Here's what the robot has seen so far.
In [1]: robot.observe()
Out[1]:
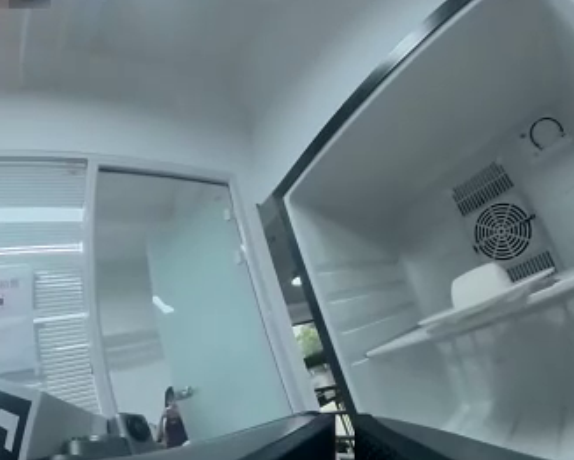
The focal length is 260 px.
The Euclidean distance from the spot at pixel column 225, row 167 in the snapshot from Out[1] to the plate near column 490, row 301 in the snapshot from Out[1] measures 202 centimetres.
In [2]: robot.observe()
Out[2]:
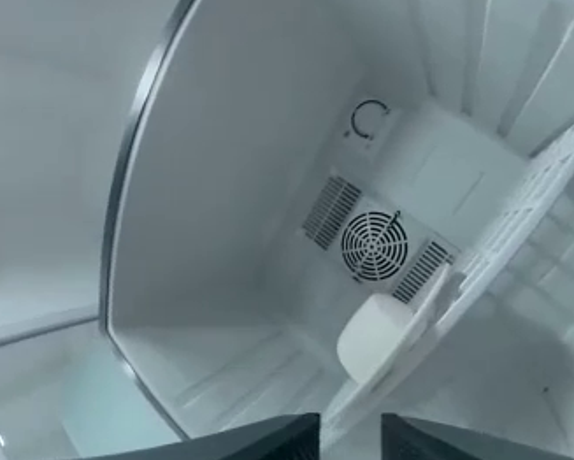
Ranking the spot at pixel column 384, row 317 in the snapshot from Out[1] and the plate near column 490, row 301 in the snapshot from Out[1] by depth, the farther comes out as the spot at pixel column 384, row 317 in the snapshot from Out[1].
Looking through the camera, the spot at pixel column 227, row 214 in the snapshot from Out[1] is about 192 centimetres away.
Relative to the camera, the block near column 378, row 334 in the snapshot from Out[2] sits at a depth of 15 centimetres.
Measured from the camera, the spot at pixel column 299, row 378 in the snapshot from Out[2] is 29 centimetres away.
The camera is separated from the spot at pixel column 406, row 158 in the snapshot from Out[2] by 28 centimetres.
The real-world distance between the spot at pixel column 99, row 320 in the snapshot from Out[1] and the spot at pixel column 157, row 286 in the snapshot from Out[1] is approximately 37 centimetres.
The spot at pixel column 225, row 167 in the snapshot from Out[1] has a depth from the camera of 202 centimetres.
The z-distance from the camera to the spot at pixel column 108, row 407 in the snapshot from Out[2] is 107 centimetres.
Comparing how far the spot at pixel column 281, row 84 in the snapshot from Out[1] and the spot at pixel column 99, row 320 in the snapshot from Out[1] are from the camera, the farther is the spot at pixel column 281, row 84 in the snapshot from Out[1].
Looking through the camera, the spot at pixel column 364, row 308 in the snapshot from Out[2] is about 17 centimetres away.
